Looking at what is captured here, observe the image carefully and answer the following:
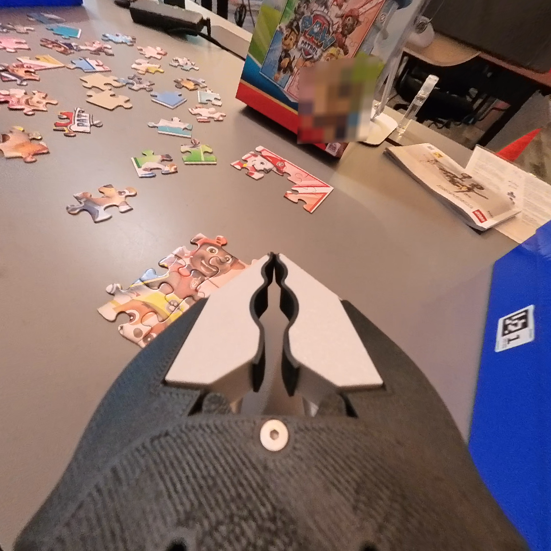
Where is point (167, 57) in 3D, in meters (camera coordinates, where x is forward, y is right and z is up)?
(0.407, -0.190, 0.383)

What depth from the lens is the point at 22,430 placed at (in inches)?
4.70

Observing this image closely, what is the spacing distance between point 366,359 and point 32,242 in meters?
0.240

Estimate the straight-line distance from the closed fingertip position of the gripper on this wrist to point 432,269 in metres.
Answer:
0.203

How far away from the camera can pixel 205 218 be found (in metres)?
0.226

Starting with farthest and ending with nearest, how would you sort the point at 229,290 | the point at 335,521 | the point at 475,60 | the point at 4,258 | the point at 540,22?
the point at 475,60
the point at 540,22
the point at 4,258
the point at 229,290
the point at 335,521

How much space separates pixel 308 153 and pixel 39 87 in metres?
0.342

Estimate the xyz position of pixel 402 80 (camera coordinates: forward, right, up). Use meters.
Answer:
(1.634, 0.898, 1.377)

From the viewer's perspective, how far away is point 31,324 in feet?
0.478

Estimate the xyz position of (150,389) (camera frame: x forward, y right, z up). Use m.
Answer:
(0.062, -0.034, -0.031)

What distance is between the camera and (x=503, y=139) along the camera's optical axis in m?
1.621

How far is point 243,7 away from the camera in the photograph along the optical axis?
4.956 feet

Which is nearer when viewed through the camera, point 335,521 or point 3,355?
point 335,521

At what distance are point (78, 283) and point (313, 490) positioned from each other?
19.6cm

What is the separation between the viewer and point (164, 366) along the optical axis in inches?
2.69

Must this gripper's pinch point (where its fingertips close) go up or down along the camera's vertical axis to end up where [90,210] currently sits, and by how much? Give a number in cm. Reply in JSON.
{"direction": "up", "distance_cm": 4.2}

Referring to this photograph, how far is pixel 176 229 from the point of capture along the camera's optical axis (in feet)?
0.693

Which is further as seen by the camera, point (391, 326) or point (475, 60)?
point (475, 60)

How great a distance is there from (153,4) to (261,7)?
35.2 centimetres

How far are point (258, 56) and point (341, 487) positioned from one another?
433mm

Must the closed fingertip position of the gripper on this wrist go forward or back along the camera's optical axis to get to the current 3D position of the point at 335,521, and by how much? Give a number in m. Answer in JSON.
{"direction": "back", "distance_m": 0.114}

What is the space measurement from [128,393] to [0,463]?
12.2cm

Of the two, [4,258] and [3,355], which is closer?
[3,355]

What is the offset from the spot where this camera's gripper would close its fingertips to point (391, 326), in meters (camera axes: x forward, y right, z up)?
(0.052, 0.102, -0.060)

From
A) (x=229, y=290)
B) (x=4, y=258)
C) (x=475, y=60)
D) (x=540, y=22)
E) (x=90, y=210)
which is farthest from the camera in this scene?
(x=475, y=60)

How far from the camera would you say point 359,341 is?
0.077m

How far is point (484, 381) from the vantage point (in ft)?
0.601
